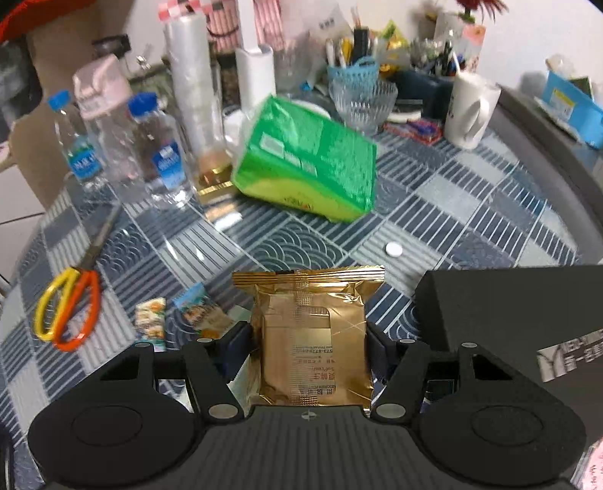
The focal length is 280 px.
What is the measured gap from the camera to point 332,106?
48.7 cm

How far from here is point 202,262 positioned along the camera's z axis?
0.279 metres

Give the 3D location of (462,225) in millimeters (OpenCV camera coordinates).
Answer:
(195, -25, 307)

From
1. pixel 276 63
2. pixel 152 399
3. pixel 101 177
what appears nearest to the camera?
pixel 152 399

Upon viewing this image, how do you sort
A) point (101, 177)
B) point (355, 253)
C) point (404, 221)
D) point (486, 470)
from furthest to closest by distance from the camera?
point (101, 177)
point (404, 221)
point (355, 253)
point (486, 470)

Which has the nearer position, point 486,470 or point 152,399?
point 486,470

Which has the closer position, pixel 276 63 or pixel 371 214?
pixel 371 214

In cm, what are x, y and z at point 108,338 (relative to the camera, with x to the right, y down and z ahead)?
(-19.1, 8.9, 22.4)

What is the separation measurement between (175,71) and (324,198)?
0.240 m

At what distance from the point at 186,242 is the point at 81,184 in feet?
0.838

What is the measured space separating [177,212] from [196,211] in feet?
0.085

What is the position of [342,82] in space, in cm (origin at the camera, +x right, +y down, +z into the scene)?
(6.7, -27.4, 42.2)

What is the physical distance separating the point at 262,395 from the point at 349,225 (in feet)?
0.749

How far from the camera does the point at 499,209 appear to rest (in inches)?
12.90

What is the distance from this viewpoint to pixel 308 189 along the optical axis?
0.257 m

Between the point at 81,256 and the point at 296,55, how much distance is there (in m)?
0.506

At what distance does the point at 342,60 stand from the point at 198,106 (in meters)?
0.258

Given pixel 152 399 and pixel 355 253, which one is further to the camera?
pixel 355 253

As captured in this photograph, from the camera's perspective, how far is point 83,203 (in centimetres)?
35.3

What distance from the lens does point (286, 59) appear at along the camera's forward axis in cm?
47.4

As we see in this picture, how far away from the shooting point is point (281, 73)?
0.488m

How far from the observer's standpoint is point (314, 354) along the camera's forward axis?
114mm

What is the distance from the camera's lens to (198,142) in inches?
13.04
